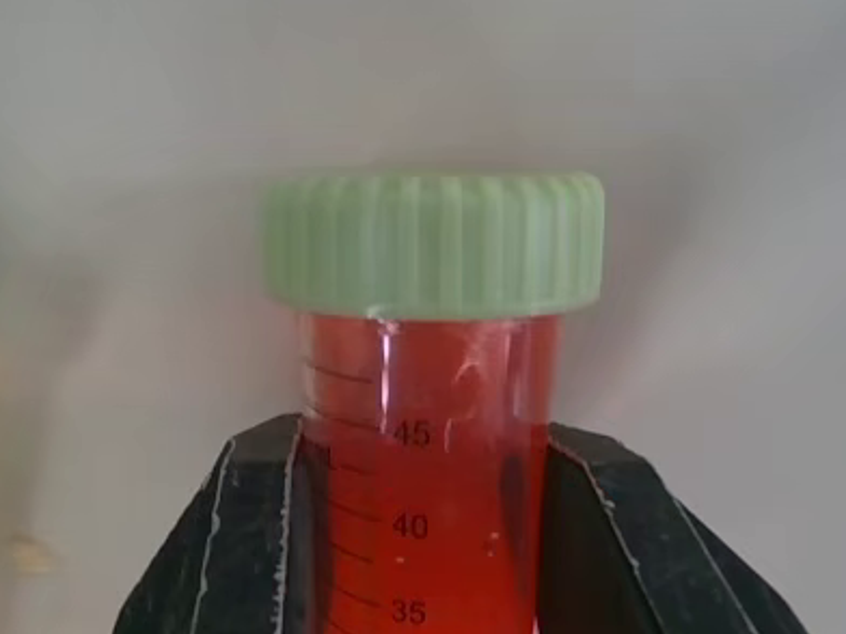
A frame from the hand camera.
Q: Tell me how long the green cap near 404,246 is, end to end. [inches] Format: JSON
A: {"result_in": 1.3}
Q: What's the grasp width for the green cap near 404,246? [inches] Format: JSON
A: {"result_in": 0.5}
